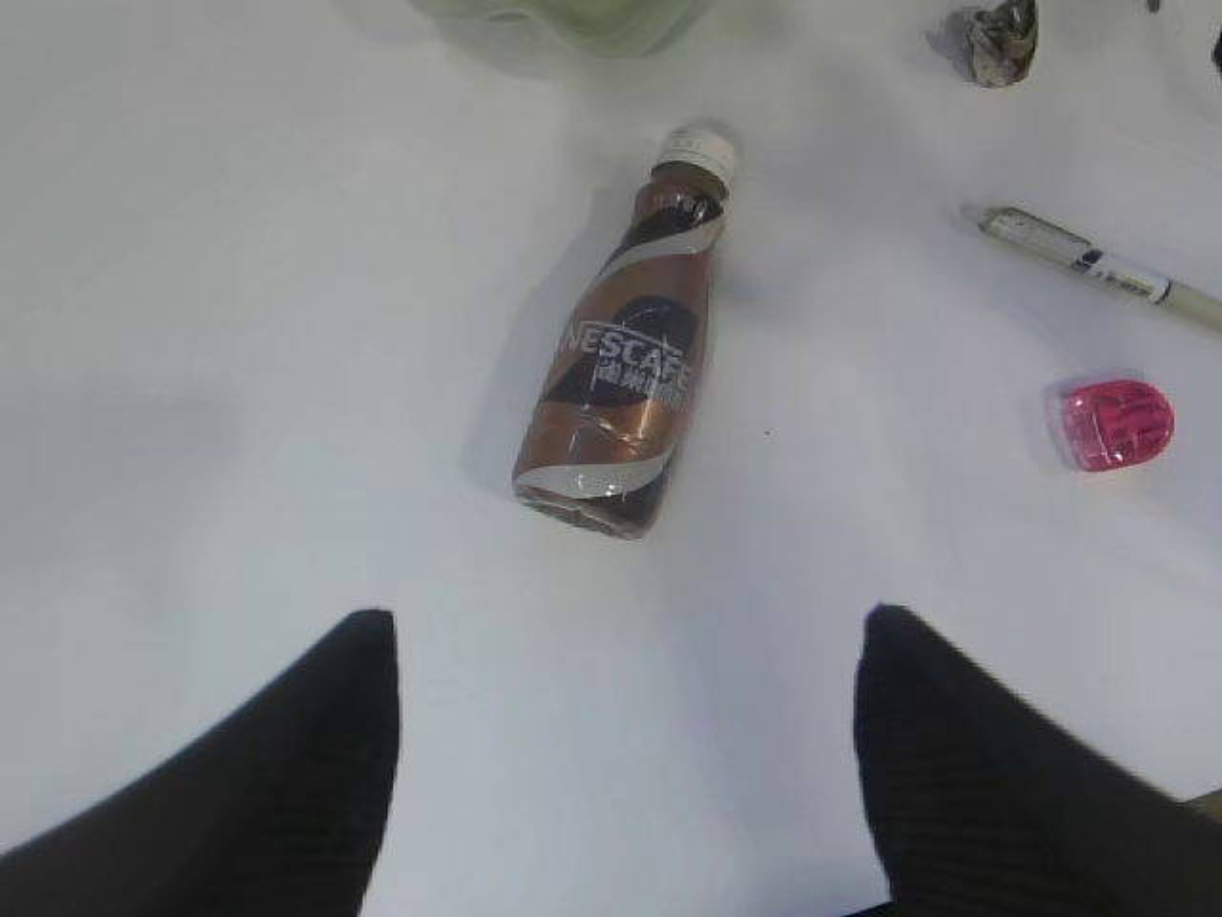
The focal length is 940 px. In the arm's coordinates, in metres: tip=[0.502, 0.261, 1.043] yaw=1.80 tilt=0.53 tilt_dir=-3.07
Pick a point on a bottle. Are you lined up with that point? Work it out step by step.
Bottle: at (604, 438)
Where the gripper would land: (562, 604)
Offset right in the image ≈ 0.012 m
Offset up in the image ≈ 0.061 m
Image right, in the arm's axes = (cos(yaw), sin(yaw)) = (cos(1.80), sin(1.80)) = (-0.227, 0.974)
Image up, in the arm's axes = (-sin(yaw), cos(yaw)) = (-0.974, -0.227)
Move = offset right × image right + offset up × image up = 0.012 × (-0.227, 0.974) + 0.061 × (-0.974, -0.227) = (-0.062, -0.002) m
New position = tip + move = (0.502, 0.261) + (-0.062, -0.002) = (0.440, 0.259) m
Length of the move = √((-0.062)² + (-0.002)²) = 0.062 m
Lined up (within 0.02 m)? 0.062 ≥ 0.02, so no
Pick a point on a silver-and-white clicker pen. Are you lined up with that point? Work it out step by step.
Silver-and-white clicker pen: at (1007, 224)
Where the gripper would land: (562, 604)
Offset right in the image ≈ 0.194 m
Offset up in the image ≈ 0.166 m
Image right, in the arm's axes = (cos(yaw), sin(yaw)) = (cos(1.80), sin(1.80)) = (-0.227, 0.974)
Image up, in the arm's axes = (-sin(yaw), cos(yaw)) = (-0.974, -0.227)
Move = offset right × image right + offset up × image up = 0.194 × (-0.227, 0.974) + 0.166 × (-0.974, -0.227) = (-0.206, 0.151) m
New position = tip + move = (0.502, 0.261) + (-0.206, 0.151) = (0.296, 0.412) m
Length of the move = √((-0.206)² + 0.151²) = 0.255 m
Lined up (within 0.02 m)? 0.255 ≥ 0.02, so no
